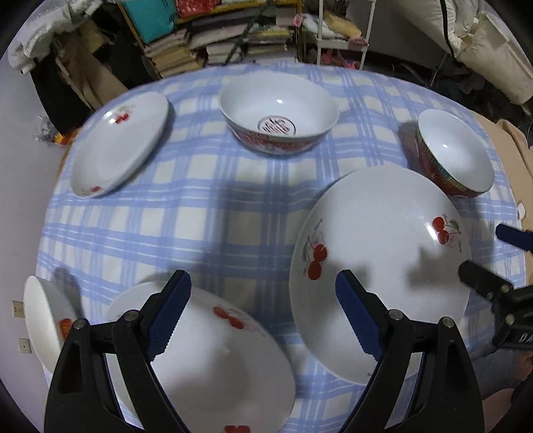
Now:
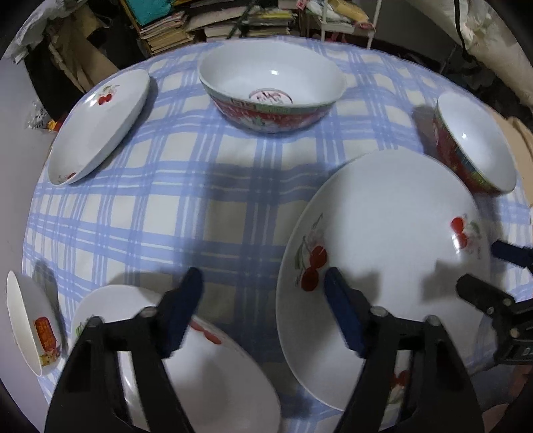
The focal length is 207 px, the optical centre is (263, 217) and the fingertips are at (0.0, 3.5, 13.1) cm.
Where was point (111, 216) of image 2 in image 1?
[141, 226]
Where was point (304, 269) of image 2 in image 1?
[310, 262]
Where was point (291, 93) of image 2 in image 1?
[294, 119]
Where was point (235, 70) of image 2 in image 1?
[247, 100]
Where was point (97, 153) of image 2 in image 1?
[125, 169]
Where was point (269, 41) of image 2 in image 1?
[274, 73]
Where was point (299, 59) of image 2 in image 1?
[300, 89]
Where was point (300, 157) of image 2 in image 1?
[303, 175]
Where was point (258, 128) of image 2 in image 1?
[269, 152]
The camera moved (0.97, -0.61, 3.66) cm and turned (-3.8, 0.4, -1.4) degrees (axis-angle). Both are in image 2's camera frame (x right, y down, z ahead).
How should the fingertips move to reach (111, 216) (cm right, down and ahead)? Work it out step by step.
In image 1: (141, 226)
Lens distortion: too large to triangulate
Depth by eye ~ 15.1 cm
Right of the camera ~ -13.9 cm
Down from the camera ~ 0.0 cm
Offset = (right, down, depth) - fingertips = (-13.9, 0.0, 15.1) - (0.0, 3.5, 13.1) = (-13.9, -3.5, 2.0) cm
If I closed now, would that point be between the fingertips? no
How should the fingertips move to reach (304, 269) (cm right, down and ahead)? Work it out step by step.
In image 1: (310, 262)
Lens distortion: small
Without the rotation = (310, 262) rotated by (3.8, -0.4, 1.4) degrees = (307, 249)
Parallax in y = 249 - 269 = -20 px
Pixels from centre = 249 - 217 = 32 px
Depth = (focal length * move down - pixels from centre * move ahead) / parallax = (207 * (-0.61) - 32 * 3.66) / (-20) = (-126.27 - 117.12) / (-20) = -243.39 / (-20) = 12.2 cm
Right of the camera ~ 2.5 cm
Down from the camera ~ 3.2 cm
Offset = (right, down, depth) - fingertips = (2.5, 3.2, 12.2) - (0.0, 3.5, 13.1) = (2.5, -0.3, -0.9) cm
If I closed now, would that point be between the fingertips? maybe
